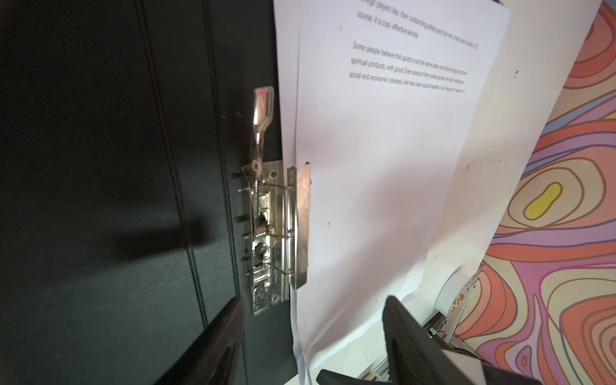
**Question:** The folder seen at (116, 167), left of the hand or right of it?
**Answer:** left

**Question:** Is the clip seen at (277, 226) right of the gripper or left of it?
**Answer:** left

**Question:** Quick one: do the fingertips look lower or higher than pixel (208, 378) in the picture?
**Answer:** higher

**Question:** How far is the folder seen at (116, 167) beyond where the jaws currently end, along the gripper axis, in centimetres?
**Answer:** approximately 1.2 centimetres

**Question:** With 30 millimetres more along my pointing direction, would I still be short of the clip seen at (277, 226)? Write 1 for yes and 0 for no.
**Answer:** 1

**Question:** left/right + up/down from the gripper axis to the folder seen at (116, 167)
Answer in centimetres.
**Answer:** left 6.9 centimetres; up 6.0 centimetres

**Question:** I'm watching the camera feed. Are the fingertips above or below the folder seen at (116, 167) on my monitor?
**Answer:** below

